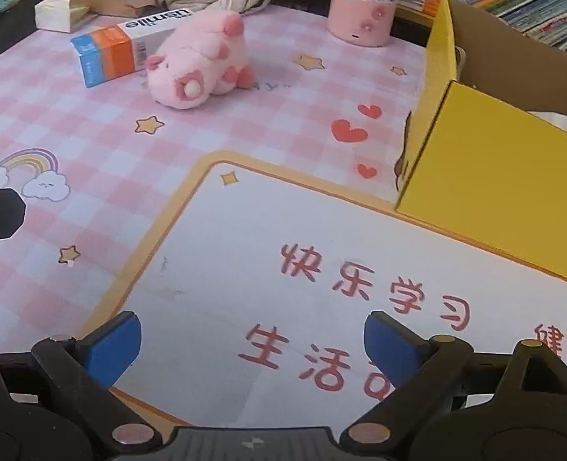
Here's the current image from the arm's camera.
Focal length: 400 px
Compute the depth of the spot at pixel (x=447, y=57) in camera coordinates. Use inches. Answer in a sentence.
The distance between the lens and the spot at pixel (x=447, y=57) is 9.3 inches.

How far off is the spot at pixel (x=19, y=346) from whoever took this picture? Use inches. Answer in a sentence.
Looking through the camera, the spot at pixel (x=19, y=346) is about 7.8 inches away.

Say how far the spot at pixel (x=447, y=57) is from the spot at pixel (x=19, y=346). Use inches. Answer in a sentence.
The direct distance between the spot at pixel (x=447, y=57) and the spot at pixel (x=19, y=346) works out to 13.1 inches.

Out of the spot at pixel (x=125, y=183) and the spot at pixel (x=552, y=63), which is closer in? Answer in a sentence.
Between the spot at pixel (x=125, y=183) and the spot at pixel (x=552, y=63), the one that comes first in depth is the spot at pixel (x=125, y=183).

In this photo, does the spot at pixel (x=480, y=285) lie less than 7 inches from the point the shot was taken from? Write 1 for yes and 0 for no.
0

Distance from camera: which is greater, the spot at pixel (x=439, y=20) or the spot at pixel (x=540, y=323)? Answer in a sentence.
Out of the spot at pixel (x=439, y=20) and the spot at pixel (x=540, y=323), the one further from the camera is the spot at pixel (x=439, y=20).

